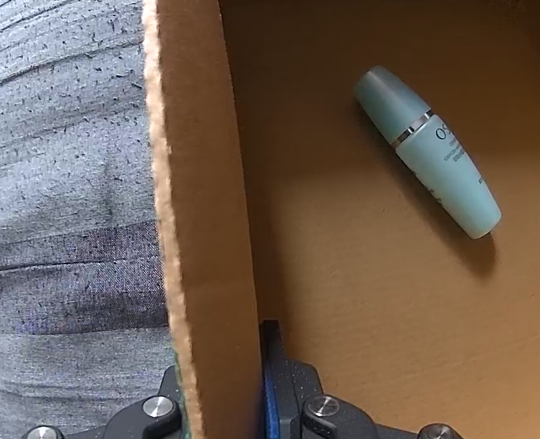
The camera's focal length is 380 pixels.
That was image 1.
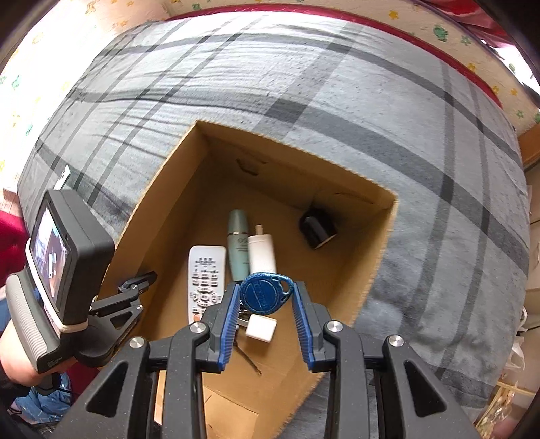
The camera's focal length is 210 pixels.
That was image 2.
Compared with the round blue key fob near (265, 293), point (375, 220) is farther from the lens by 2.8 in.
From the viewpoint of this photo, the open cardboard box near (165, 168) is 7.3 in away.
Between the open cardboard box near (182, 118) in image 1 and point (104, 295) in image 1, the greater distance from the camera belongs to point (104, 295) in image 1.
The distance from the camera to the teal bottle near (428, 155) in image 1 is 5.8 in.
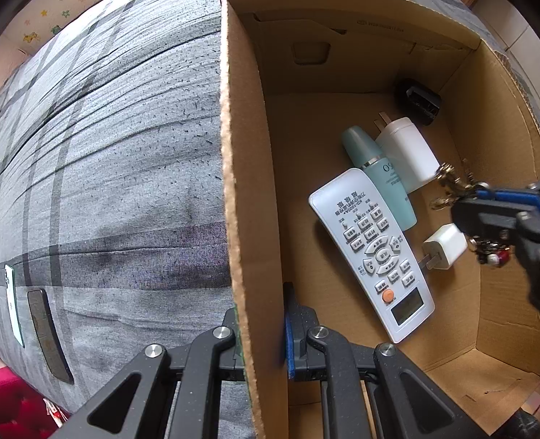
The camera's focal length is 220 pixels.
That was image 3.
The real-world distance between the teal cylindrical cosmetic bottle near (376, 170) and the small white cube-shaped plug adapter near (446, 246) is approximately 3.1 in.
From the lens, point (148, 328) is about 6.4 in away.
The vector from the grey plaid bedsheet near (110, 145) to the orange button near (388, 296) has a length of 12.1 in.
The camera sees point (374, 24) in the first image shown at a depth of 7.1 in.
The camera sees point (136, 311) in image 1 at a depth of 6.6 in.
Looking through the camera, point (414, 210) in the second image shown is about 9.6 in away.
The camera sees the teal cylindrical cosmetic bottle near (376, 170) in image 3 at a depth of 5.7 in.
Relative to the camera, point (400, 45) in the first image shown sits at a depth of 7.0 in.
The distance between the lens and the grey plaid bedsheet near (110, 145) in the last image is 7.7 in.
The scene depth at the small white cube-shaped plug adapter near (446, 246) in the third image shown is 5.0 in.
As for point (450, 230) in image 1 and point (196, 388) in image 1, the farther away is point (450, 230) in image 1.
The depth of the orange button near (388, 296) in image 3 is 5.3 in.
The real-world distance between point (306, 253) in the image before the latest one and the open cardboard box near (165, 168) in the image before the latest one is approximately 7.4 in.
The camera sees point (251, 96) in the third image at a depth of 3.4 in.
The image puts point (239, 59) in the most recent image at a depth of 3.1 in.
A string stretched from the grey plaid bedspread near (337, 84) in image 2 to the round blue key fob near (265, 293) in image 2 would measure 16.0 in.
